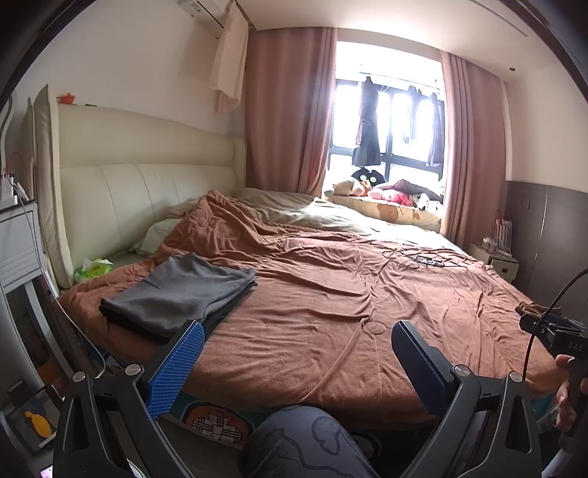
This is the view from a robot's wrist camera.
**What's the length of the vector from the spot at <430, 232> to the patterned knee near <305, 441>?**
193.1 cm

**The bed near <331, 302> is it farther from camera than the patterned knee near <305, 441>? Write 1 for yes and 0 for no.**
1

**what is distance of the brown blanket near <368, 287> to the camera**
72.1 cm

